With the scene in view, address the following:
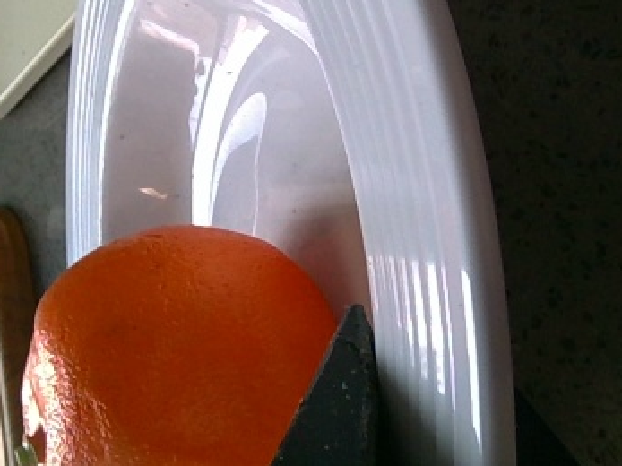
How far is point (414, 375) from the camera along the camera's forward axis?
0.242ft

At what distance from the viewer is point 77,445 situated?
0.390 ft

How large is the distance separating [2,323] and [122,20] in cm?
18.2

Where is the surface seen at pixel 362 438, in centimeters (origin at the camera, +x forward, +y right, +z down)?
(7.5, 0.5, 2.1)

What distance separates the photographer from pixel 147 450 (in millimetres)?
114

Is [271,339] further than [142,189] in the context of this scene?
No

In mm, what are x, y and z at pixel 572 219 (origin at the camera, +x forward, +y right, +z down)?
(132, 49, -3)

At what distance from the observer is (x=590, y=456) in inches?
5.30

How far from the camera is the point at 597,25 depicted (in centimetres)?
12.5

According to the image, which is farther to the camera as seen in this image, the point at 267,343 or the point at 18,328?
the point at 18,328

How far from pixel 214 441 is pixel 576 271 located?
0.235 ft

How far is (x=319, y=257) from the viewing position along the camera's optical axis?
0.148 metres

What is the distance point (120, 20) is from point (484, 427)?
155mm

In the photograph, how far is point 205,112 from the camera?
186mm

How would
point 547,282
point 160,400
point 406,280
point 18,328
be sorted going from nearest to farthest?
point 406,280, point 160,400, point 547,282, point 18,328

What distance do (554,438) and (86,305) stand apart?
0.083m

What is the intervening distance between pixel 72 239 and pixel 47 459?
0.119 meters

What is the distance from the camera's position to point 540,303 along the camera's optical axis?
0.139 meters

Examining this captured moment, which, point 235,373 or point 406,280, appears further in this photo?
point 235,373

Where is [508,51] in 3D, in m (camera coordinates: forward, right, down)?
(0.138, 0.039, -0.036)

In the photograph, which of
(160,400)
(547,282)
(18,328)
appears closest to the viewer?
(160,400)

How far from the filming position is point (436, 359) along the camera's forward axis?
0.070 metres
